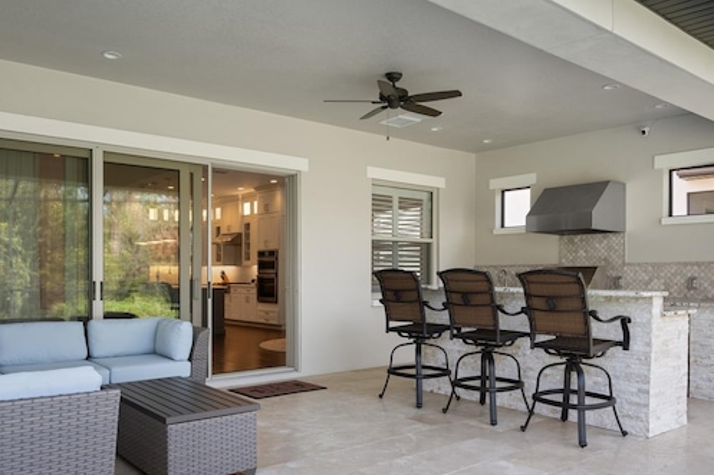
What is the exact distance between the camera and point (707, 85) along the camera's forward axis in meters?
4.54

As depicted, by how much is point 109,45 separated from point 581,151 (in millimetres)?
5592

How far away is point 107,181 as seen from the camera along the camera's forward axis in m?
5.46

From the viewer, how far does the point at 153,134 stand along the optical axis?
5.68 metres

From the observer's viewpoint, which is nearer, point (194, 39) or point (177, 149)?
point (194, 39)

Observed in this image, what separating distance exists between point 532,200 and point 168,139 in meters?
4.75

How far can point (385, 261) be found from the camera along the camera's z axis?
7.92 m

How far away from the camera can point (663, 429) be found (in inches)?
180

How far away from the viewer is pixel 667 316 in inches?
181

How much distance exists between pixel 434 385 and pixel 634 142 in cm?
371

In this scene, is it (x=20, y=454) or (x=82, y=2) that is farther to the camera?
(x=82, y=2)

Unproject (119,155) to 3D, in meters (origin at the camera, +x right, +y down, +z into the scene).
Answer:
(-2.18, -0.75, 5.53)

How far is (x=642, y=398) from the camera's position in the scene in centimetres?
447

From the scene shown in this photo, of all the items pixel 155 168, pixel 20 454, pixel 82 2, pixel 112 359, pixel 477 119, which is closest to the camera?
pixel 20 454

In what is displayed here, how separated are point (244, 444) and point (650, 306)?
297 cm

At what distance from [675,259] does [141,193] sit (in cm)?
561

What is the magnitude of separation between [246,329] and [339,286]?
5.03m

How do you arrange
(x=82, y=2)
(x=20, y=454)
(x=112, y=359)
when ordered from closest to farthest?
(x=20, y=454), (x=82, y=2), (x=112, y=359)

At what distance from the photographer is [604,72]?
418cm

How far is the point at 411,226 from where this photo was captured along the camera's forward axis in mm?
8212

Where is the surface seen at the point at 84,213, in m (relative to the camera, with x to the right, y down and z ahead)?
(-2.42, -0.22, 5.31)

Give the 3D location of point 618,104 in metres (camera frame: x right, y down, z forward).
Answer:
(2.62, -1.34, 6.30)

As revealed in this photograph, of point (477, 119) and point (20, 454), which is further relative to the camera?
point (477, 119)
